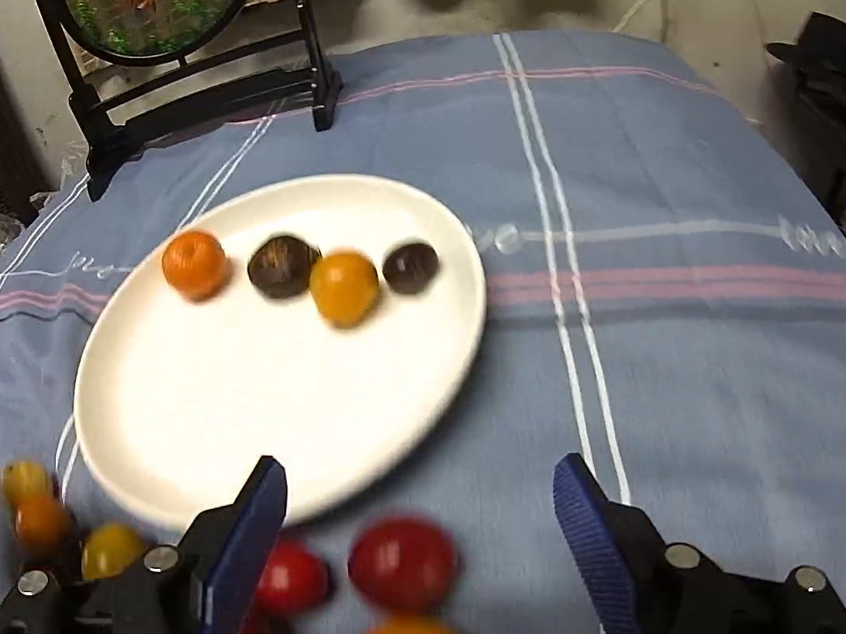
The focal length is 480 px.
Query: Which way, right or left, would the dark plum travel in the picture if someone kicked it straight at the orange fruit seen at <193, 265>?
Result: Left
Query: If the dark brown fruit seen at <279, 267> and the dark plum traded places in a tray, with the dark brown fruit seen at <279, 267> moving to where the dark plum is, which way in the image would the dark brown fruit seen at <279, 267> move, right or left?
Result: Right
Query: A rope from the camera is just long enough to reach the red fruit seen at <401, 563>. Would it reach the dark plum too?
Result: No
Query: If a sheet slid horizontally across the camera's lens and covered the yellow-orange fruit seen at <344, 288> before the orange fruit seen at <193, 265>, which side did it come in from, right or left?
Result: Right
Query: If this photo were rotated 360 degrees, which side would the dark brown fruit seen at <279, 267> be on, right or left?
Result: Left
